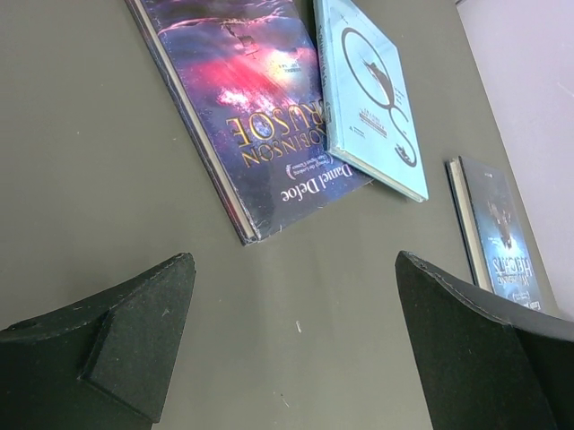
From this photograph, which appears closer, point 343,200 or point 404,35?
point 343,200

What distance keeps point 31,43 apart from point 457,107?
1.810ft

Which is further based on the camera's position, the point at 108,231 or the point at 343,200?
the point at 343,200

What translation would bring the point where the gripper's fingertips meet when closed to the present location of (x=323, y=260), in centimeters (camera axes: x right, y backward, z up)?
(2.4, -12.5, -1.6)

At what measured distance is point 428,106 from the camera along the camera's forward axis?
480mm

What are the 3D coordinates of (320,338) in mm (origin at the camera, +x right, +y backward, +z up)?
(21, -251, -88)

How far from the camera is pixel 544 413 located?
0.064 m

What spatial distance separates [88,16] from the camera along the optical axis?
20.8 centimetres

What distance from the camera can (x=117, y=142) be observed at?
19.8cm

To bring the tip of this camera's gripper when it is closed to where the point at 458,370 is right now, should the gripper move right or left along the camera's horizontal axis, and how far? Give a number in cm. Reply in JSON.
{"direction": "right", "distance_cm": 4.3}

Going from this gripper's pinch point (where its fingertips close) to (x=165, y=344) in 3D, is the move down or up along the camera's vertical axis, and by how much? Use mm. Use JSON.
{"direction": "down", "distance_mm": 24}

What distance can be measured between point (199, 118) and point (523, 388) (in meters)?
0.207

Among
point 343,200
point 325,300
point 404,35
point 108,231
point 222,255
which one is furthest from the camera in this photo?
point 404,35

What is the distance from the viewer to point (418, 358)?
0.402 feet

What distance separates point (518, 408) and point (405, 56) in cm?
49.9

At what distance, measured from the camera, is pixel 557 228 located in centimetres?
65.9

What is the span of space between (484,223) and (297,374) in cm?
33.2

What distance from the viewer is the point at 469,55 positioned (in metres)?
0.674

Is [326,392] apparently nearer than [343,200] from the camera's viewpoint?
Yes

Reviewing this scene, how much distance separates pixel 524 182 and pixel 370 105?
54.0cm

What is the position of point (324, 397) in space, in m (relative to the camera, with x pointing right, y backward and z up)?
(0.022, -0.238, -0.125)

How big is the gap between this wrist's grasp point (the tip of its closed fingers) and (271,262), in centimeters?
9.5

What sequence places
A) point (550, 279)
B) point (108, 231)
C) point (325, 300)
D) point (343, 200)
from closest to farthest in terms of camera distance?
point (108, 231) < point (325, 300) < point (343, 200) < point (550, 279)

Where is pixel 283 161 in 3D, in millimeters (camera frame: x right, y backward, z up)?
(-6, -251, 39)

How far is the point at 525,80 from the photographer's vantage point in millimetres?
697

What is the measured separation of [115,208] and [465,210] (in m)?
0.402

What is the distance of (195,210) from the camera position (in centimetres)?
21.8
